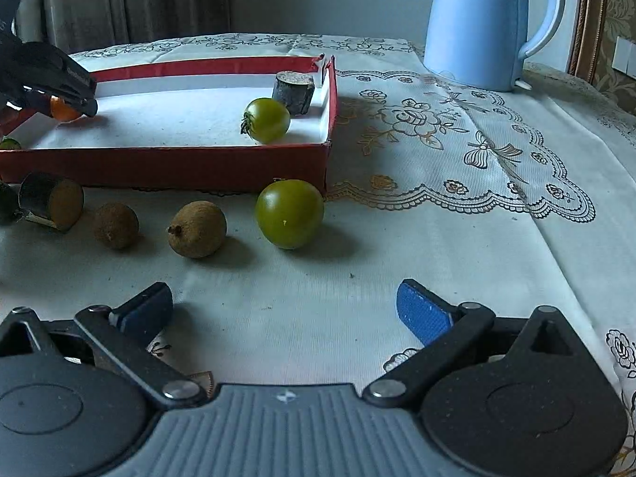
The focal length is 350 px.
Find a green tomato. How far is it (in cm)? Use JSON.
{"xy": [289, 210], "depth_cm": 16.2}
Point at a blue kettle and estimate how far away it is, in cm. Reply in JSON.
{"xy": [479, 45], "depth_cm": 37.1}
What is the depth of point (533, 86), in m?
0.433
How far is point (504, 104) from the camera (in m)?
0.358
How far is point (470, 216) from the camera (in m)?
0.195
